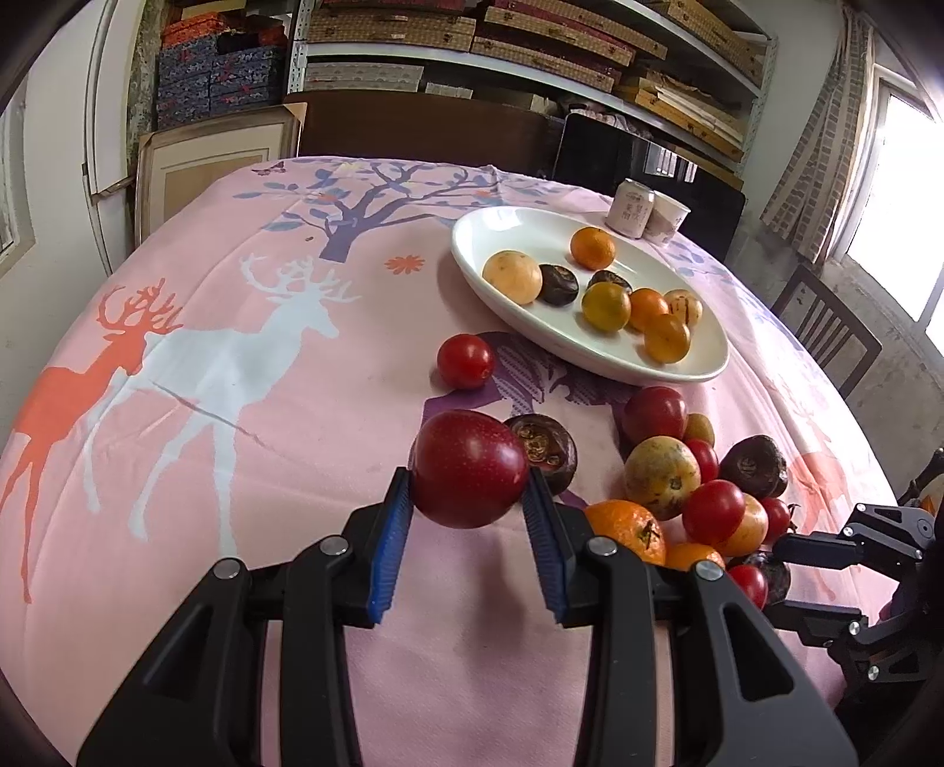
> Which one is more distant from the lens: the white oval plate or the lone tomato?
white oval plate
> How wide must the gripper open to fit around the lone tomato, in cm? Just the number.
3.2
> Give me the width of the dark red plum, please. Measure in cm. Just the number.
3.6
